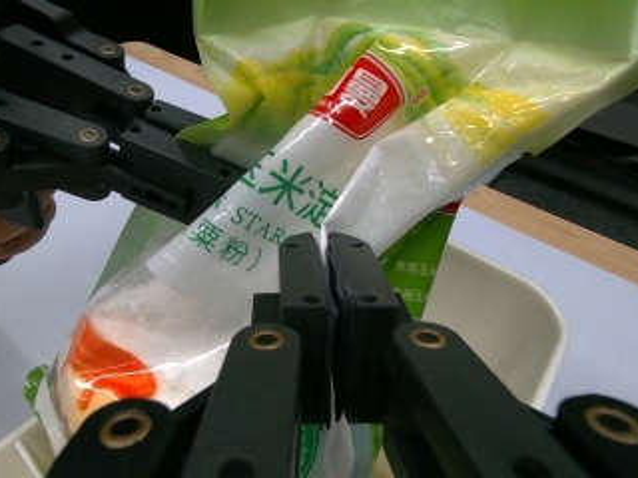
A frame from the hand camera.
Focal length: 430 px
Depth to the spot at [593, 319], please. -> 30.3cm
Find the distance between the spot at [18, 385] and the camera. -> 21.6cm
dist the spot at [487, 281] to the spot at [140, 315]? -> 15.1cm
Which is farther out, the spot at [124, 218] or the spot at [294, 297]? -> the spot at [124, 218]
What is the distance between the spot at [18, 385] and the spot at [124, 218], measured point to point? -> 13.9cm
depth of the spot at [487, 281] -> 19.8cm
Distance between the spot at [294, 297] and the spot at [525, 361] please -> 14.9cm
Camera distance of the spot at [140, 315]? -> 10.5cm
